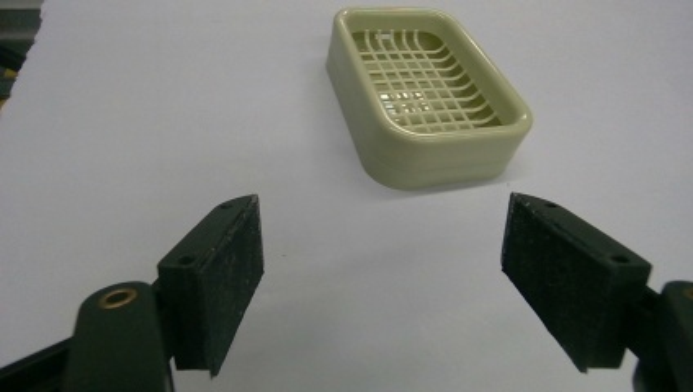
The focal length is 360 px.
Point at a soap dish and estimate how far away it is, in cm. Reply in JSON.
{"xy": [437, 111], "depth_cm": 19.6}
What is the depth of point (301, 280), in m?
0.14
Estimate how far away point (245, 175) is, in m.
0.17
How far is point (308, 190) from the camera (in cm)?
17.3
